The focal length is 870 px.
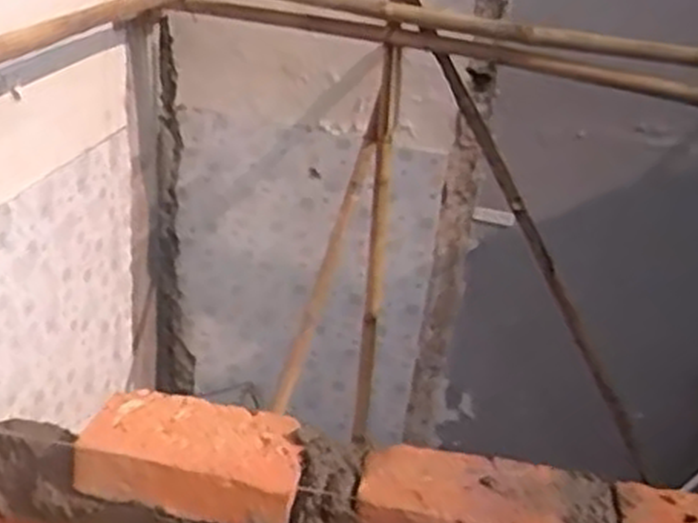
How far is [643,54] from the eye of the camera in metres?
2.479

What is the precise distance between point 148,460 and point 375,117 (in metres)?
2.273

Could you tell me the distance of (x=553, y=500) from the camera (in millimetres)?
602

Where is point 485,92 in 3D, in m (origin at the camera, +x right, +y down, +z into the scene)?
(0.426, -0.522, 2.735)

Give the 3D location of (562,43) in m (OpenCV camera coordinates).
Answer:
(0.604, -0.613, 2.483)

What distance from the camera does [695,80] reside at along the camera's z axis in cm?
236.6

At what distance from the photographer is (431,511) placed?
585mm

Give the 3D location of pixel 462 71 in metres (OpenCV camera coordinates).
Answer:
(0.351, -0.581, 2.710)

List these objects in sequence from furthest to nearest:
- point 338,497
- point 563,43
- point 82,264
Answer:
point 82,264
point 563,43
point 338,497

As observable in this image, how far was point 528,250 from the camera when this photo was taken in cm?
285.3

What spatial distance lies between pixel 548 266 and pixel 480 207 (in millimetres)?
308

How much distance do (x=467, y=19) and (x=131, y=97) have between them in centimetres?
111.0

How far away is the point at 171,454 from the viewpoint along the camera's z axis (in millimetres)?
609

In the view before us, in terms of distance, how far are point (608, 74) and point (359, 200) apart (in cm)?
86.8

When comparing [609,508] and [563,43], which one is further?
[563,43]

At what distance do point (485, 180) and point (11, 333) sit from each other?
1.487 m

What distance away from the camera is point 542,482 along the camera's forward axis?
24.31 inches

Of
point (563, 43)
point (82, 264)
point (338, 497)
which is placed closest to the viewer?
point (338, 497)

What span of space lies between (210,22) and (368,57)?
1.751 feet

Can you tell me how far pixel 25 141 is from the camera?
2369mm

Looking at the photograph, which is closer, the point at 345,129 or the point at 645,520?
the point at 645,520

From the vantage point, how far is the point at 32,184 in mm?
2431

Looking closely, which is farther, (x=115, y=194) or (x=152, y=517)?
(x=115, y=194)
